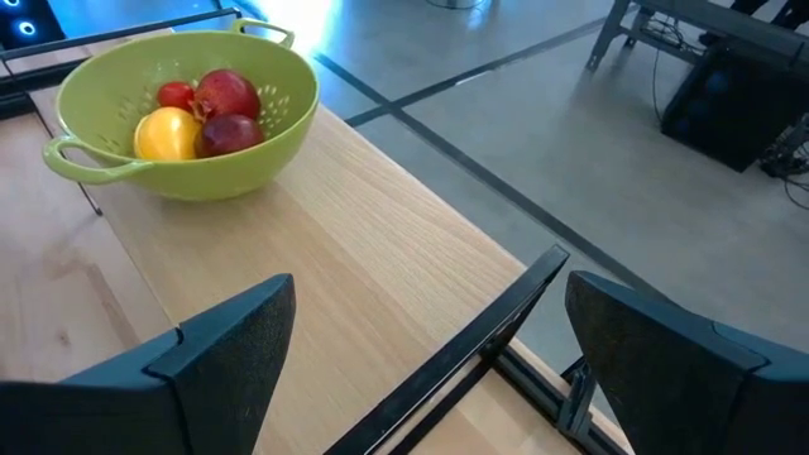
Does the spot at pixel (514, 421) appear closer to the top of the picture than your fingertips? No.
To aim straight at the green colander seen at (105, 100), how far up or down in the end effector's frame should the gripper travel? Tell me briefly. Just 1.5 inches up.
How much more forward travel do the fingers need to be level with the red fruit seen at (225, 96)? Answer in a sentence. The red fruit seen at (225, 96) is 8.0 inches ahead.
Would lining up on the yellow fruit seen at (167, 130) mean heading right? no
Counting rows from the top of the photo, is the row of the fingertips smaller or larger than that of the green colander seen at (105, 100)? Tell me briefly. The row number is larger for the fingertips.
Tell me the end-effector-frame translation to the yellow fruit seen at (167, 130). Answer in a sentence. The fingertips will meet the yellow fruit seen at (167, 130) after a gripper-frame move of 6.5 inches left, 0.8 inches up and 6.9 inches forward.
